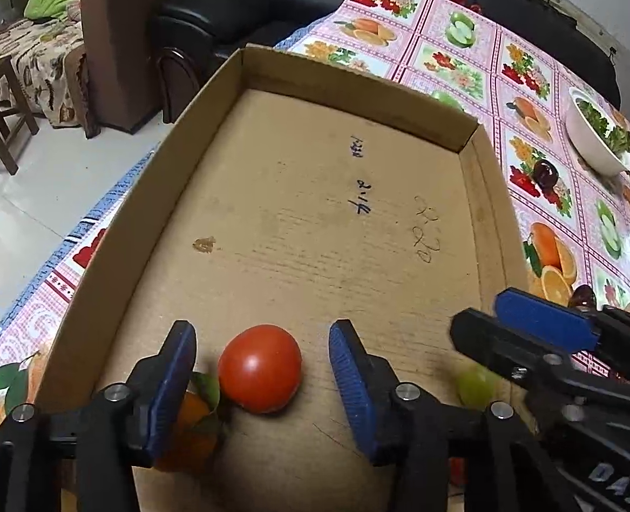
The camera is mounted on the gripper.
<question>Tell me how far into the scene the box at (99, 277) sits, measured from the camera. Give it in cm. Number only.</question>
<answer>11.6</answer>
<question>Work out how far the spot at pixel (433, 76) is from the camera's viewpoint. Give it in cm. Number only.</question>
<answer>32.8</answer>
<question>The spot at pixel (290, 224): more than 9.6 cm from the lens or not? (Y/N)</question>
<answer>Y.</answer>
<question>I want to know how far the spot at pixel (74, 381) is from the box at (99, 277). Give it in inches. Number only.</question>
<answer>1.8</answer>
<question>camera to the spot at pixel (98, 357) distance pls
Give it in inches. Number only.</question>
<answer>4.7</answer>
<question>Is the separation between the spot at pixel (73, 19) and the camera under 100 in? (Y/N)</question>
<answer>Y.</answer>
